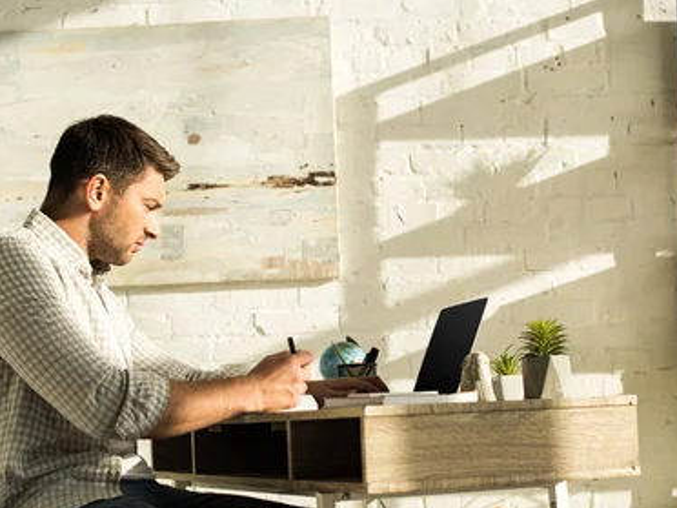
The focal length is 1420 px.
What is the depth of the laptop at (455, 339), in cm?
274.6
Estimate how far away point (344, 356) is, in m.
3.12
